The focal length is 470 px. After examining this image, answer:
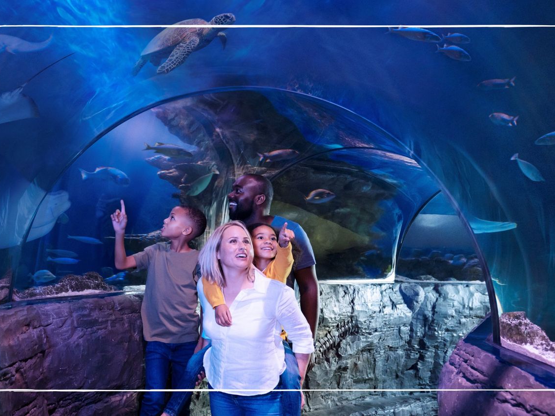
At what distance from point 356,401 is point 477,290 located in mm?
1873

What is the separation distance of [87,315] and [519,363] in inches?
135

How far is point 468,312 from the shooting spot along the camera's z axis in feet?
17.8

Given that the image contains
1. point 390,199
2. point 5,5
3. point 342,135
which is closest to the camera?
point 5,5

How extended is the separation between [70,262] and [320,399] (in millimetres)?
2938

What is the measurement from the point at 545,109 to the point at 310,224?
2542 mm

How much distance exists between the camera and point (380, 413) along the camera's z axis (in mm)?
5121

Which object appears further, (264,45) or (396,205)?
(396,205)

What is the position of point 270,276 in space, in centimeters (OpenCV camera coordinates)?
(-5, 51, 351)

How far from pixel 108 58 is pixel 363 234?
3321 mm

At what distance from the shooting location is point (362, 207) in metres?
5.35

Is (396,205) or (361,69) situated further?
(396,205)

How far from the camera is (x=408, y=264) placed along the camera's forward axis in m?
5.97

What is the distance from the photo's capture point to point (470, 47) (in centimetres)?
368

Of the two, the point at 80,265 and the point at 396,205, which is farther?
the point at 396,205

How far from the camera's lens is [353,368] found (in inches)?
196

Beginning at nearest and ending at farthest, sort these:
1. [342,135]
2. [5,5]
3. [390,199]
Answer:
[5,5] → [342,135] → [390,199]

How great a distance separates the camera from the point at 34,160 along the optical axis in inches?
163

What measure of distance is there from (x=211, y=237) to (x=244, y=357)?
0.82 m

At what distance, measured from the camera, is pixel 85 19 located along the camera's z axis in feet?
12.4

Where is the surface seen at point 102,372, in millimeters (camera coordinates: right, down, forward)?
(-1495, 1408, 4006)

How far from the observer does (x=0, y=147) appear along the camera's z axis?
393 cm

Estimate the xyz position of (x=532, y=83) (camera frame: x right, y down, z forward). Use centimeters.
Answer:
(196, -96, 363)
